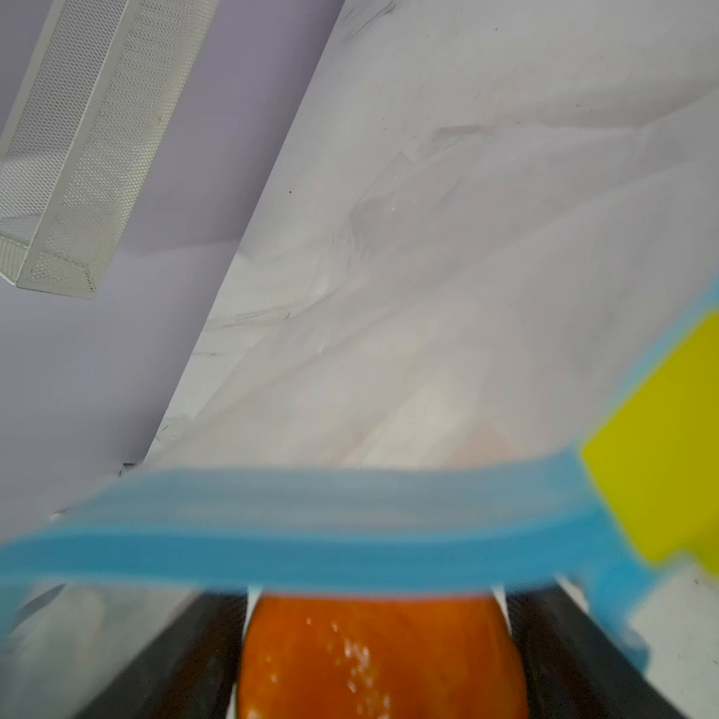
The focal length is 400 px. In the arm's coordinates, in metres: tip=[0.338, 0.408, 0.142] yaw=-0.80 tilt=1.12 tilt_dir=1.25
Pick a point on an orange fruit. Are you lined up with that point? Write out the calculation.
Orange fruit: pixel (336, 657)
Where the gripper would land, going straight down: (367, 577)
Error right in the image ≈ 0.010 m, ignoring height (the point only appears left of the landing spot because of the viewpoint)
Error up in the image ≈ -0.011 m
Image right, in the arm's axes = (cos(yaw), sin(yaw)) = (cos(-0.80), sin(-0.80)) = (0.697, -0.717)
Image up, in the arm's axes = (-sin(yaw), cos(yaw)) = (0.717, 0.697)
Move = error right × image right + error up × image up = 0.010 × (0.697, -0.717) + (-0.011) × (0.717, 0.697) = (-0.001, -0.015) m
New position = tip + move = (0.338, 0.408) + (-0.001, -0.015) = (0.337, 0.393) m
Length of the move = √((-0.001)² + (-0.015)²) = 0.015 m
Lined up (within 0.02 m)? 0.015 < 0.02, so yes
